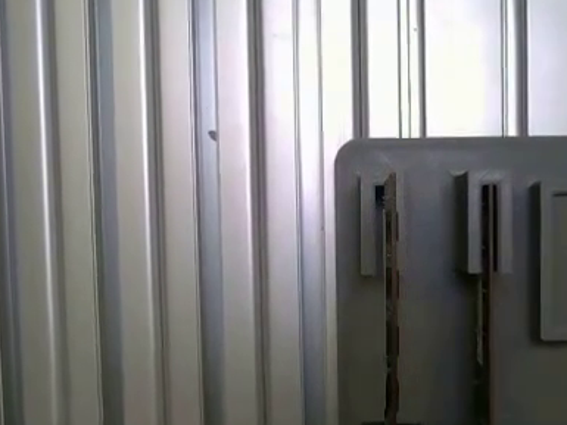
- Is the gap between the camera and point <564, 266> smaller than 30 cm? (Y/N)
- Y
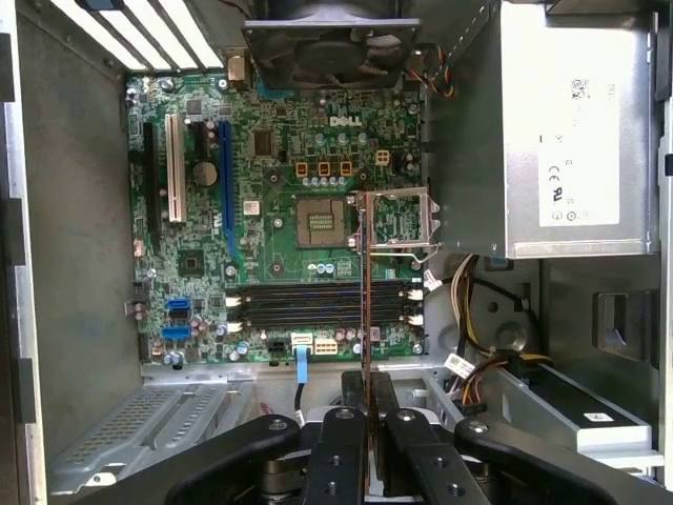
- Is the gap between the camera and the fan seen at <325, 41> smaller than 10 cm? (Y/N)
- N
